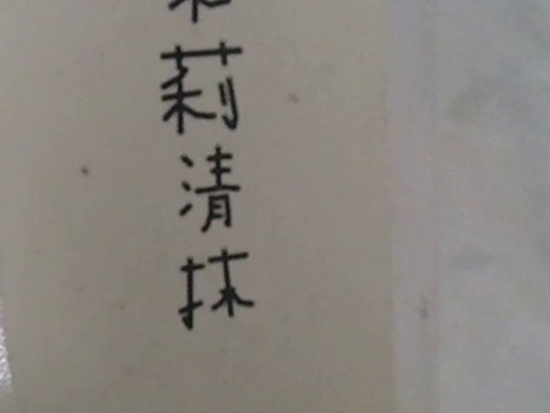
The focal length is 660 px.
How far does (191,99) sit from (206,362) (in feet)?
0.090

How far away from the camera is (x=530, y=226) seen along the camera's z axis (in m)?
0.193

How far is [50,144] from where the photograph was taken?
63 mm

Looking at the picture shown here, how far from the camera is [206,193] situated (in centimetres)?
6.8

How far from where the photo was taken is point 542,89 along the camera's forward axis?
0.192 metres

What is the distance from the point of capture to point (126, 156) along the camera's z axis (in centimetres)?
6.5

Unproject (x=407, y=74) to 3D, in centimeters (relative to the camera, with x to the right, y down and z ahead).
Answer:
(3.3, -3.3, 17.3)

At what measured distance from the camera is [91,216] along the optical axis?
64 mm

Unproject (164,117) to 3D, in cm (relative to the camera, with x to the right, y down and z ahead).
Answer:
(-1.1, -0.9, 6.7)

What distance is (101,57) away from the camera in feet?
0.211

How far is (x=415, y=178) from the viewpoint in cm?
17.6

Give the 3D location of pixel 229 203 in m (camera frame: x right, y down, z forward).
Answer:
(-0.005, 0.000, 0.069)

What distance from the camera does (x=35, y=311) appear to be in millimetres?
63
